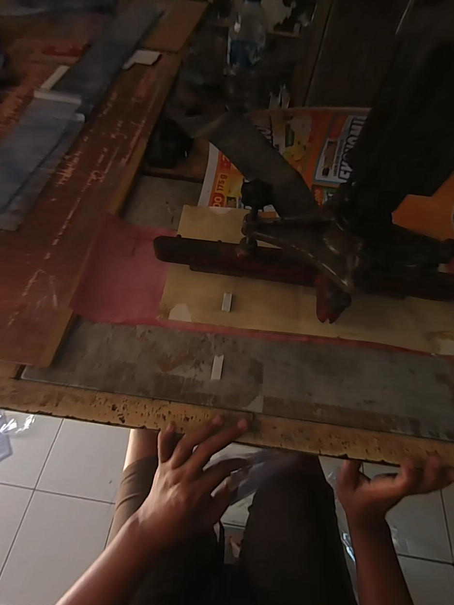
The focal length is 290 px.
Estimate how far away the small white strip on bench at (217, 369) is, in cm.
37.4
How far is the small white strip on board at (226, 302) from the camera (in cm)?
41.3
